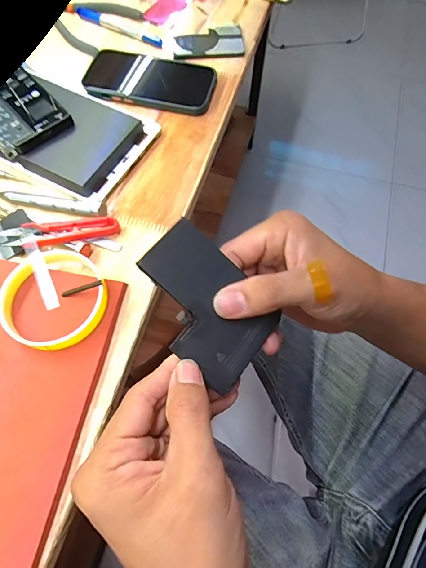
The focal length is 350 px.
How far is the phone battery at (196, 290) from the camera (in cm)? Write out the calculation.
Edge pixels: (145, 253), (252, 360)
Real span across the view ≈ 9.1 cm
Apparent span = √((252 − 145)² + (360 − 253)²) = 151 px
Distance = focal length × real span ÷ apparent span = 350 × 9.1 ÷ 151 = 21.1 cm
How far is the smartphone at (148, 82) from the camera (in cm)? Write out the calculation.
Edge pixels: (86, 70), (212, 93)
Real span across the view ≈ 14.8 cm
Apparent span = √((212 − 86)² + (93 − 70)²) = 128 px
Distance = focal length × real span ÷ apparent span = 350 × 14.8 ÷ 128 = 40.5 cm
